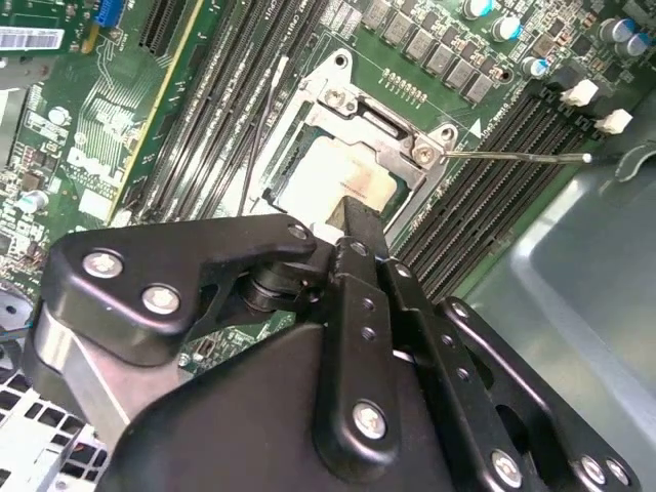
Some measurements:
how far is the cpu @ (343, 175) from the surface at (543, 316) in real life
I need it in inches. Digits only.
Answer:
4.1
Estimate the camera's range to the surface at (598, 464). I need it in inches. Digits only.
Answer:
3.2
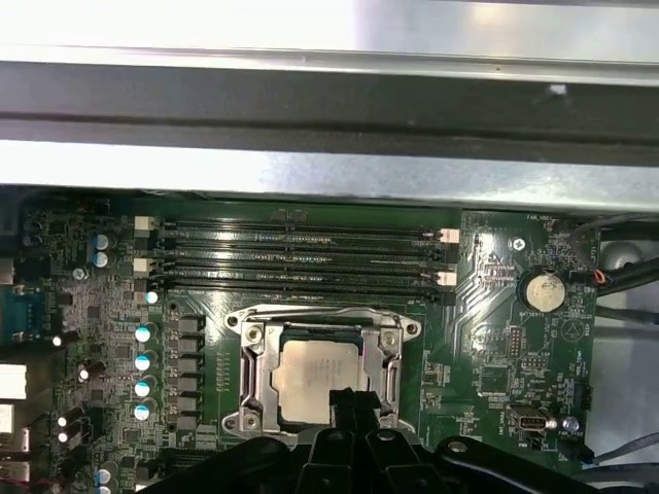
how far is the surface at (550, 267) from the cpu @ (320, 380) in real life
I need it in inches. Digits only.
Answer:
5.3
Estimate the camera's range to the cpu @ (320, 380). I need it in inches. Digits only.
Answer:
8.3
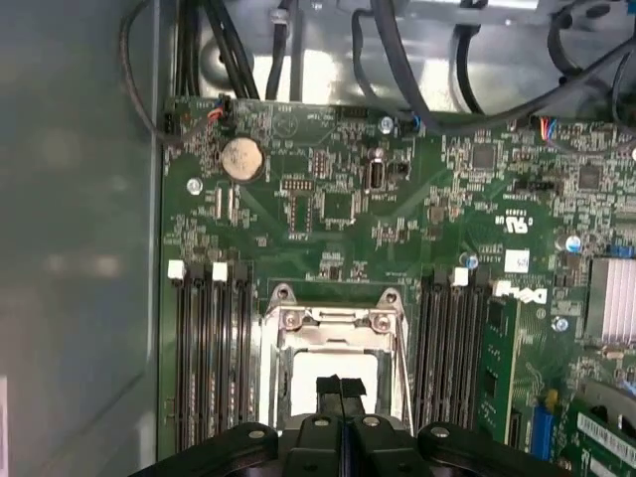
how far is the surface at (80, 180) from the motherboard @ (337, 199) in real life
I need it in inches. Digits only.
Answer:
4.5
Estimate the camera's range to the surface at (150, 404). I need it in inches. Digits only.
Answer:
7.9
